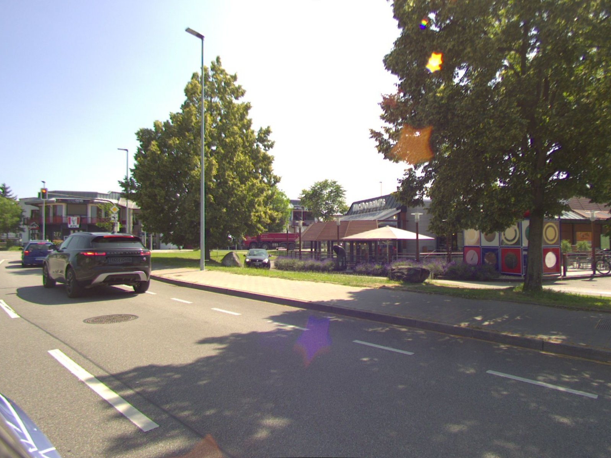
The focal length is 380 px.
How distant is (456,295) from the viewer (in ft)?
29.8

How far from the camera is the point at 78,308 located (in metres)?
8.54

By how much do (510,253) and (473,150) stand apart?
925cm

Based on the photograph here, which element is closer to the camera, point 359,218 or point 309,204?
point 359,218

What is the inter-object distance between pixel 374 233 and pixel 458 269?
6235 mm

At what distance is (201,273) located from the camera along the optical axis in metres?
16.1

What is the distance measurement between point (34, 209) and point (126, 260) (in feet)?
235

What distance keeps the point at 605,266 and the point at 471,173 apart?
542 inches

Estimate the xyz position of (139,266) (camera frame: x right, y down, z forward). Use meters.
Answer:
(-4.14, 0.93, 9.71)

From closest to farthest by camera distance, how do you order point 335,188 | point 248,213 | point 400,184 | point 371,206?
1. point 400,184
2. point 248,213
3. point 371,206
4. point 335,188

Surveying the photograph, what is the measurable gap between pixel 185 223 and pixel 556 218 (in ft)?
57.4

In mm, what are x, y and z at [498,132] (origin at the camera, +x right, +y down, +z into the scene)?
(3740, -1816, 7246)

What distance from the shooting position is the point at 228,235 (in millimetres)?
25147

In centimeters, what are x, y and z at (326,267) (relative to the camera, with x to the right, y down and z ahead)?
(124, 215, 2192)

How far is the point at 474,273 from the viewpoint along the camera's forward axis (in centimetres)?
1655

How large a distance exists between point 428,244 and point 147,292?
21.2 meters

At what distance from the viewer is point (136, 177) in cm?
2277

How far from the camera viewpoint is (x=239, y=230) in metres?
22.9

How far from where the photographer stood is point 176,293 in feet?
37.2

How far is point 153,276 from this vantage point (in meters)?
10.1

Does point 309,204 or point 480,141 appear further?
point 309,204

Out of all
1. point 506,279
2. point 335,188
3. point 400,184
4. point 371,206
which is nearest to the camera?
point 400,184

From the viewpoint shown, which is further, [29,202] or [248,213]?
[29,202]
